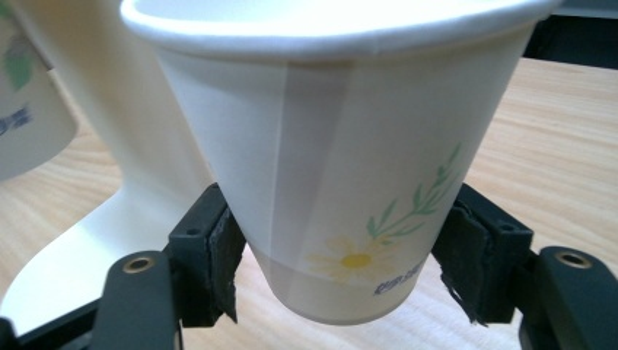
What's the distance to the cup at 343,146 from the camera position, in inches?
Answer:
1.8 inches
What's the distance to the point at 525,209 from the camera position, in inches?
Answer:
8.6 inches
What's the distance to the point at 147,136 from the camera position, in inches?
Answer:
6.7 inches
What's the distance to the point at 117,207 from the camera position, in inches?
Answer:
9.1 inches
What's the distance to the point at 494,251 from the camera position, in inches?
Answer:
2.7 inches
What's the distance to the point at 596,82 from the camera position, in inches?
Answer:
12.7 inches
